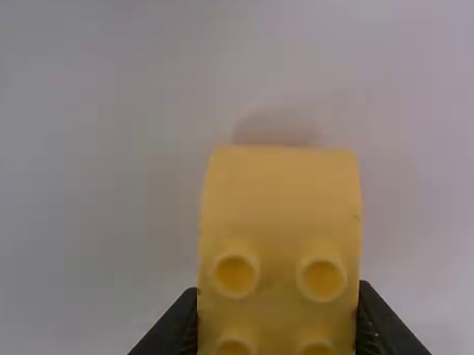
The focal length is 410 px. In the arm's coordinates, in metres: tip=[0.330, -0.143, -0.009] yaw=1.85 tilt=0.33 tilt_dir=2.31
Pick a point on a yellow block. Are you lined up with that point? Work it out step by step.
Yellow block: at (280, 207)
Going straight down, the gripper lands at: (276, 307)
Gap right in the image ≈ 0.000 m
Gap up in the image ≈ 0.028 m
Image right, in the arm's axes = (cos(yaw), sin(yaw)) = (cos(1.85), sin(1.85)) = (-0.276, 0.961)
Image up, in the arm's axes = (-sin(yaw), cos(yaw)) = (-0.961, -0.276)
Move = gap right × image right + gap up × image up = 0.000 × (-0.276, 0.961) + 0.028 × (-0.961, -0.276) = (-0.027, -0.008) m
New position = tip + move = (0.330, -0.143) + (-0.027, -0.008) = (0.303, -0.151) m
Distance to move = √((-0.027)² + (-0.008)²) = 0.028 m
Lined up (within 0.02 m)? 0.028 ≥ 0.02, so no
